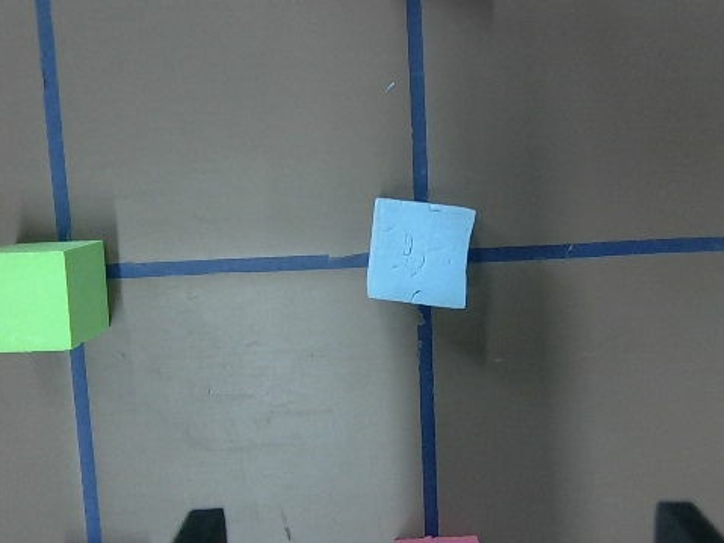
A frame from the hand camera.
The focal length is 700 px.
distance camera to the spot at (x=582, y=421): 0.49m
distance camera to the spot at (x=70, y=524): 0.51m
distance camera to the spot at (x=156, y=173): 0.47m
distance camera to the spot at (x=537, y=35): 0.46m
